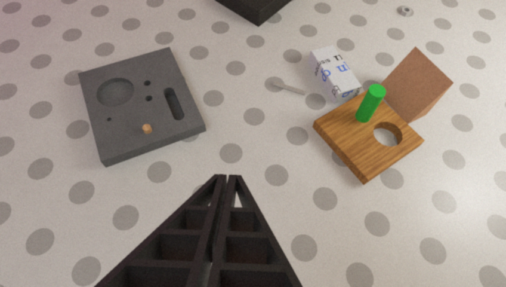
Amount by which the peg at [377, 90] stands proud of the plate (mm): 45 millimeters
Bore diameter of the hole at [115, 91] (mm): 41 millimeters
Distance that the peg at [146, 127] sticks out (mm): 6 millimeters
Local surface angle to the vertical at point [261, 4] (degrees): 90 degrees
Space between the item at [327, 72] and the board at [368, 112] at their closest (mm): 4 millimeters
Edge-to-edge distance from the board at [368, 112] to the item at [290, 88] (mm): 39 millimeters
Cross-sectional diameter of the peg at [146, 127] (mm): 8 millimeters
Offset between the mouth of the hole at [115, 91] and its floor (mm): 7 millimeters
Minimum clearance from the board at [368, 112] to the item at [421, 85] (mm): 10 millimeters
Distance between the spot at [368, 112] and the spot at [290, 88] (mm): 95 millimeters
